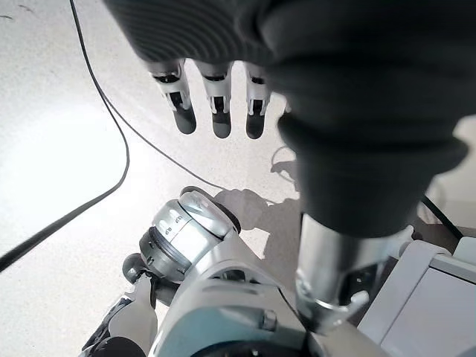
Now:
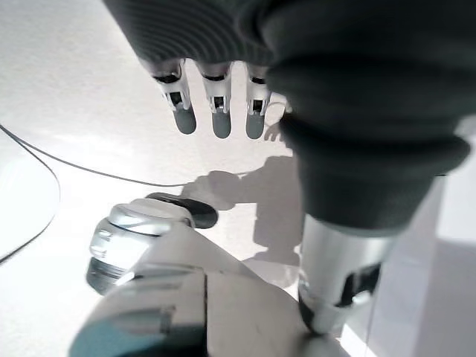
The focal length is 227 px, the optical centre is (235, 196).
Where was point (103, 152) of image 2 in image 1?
[168, 135]
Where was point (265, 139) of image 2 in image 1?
hidden
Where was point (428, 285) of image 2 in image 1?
out of view
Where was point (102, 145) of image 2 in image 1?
[169, 129]
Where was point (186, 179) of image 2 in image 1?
[225, 186]
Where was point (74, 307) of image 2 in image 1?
[82, 260]
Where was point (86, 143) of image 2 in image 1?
[158, 122]
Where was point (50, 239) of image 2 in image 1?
[91, 192]
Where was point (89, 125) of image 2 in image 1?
[167, 109]
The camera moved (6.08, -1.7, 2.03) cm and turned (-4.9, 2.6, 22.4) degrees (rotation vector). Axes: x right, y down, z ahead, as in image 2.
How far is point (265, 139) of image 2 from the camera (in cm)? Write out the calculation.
Same point in image 1: hidden, so can't triangulate
Depth ≈ 66.3 cm
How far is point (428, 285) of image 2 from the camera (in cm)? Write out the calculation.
Same point in image 1: out of view, so can't triangulate
Depth ≈ 44.1 cm
